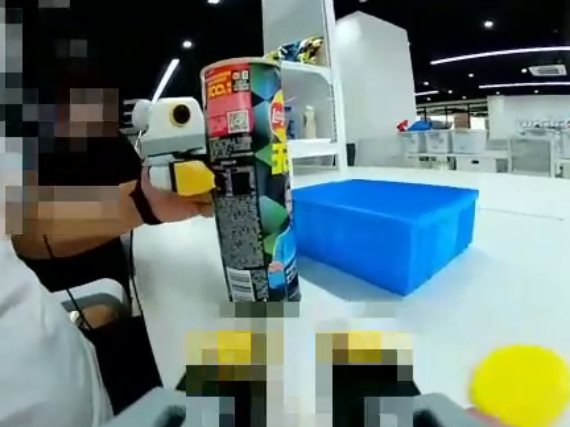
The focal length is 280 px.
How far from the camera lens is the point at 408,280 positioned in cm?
22.2

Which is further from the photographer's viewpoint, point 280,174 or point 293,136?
point 293,136

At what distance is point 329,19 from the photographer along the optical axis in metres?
1.20

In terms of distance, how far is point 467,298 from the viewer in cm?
20.2

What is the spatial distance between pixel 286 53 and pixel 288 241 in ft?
4.15

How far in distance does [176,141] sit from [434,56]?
17.940 ft

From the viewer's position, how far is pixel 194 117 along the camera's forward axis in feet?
1.01

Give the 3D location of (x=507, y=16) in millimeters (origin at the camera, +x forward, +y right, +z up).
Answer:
(2188, 3102, 2741)

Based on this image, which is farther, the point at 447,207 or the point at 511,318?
the point at 447,207

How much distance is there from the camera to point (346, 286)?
266 mm

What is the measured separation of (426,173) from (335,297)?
972mm

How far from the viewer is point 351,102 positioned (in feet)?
9.38

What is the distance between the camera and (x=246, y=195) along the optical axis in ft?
0.67

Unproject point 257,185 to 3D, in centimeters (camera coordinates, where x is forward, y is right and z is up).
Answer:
(20.3, -2.0, 2.1)

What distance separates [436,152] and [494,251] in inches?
98.52

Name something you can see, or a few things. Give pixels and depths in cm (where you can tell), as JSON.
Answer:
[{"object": "white pillar", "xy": [375, 88], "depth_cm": 275.6}, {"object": "round yellow lid", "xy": [521, 385]}, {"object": "chair seat", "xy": [102, 290], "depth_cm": 41.6}, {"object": "blue box", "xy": [388, 227], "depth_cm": 22.6}]

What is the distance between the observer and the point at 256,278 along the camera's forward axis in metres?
0.22

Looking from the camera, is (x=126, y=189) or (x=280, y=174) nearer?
(x=280, y=174)
